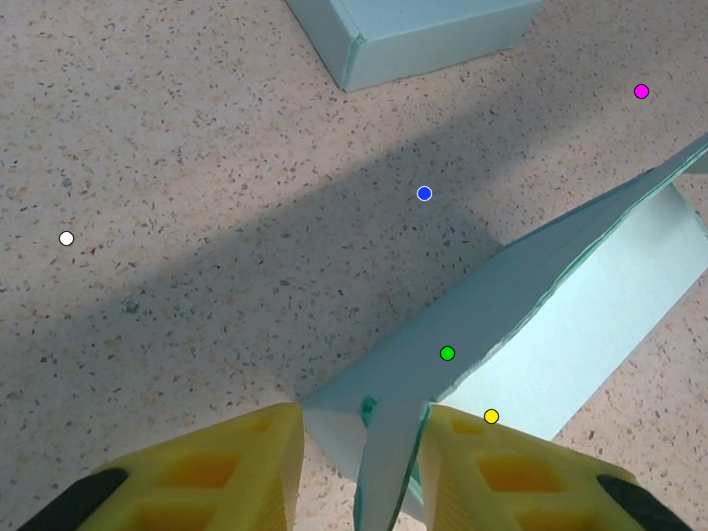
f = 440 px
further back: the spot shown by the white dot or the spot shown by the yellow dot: spot shown by the white dot
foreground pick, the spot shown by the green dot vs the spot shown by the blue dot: spot shown by the green dot
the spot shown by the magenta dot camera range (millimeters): 353
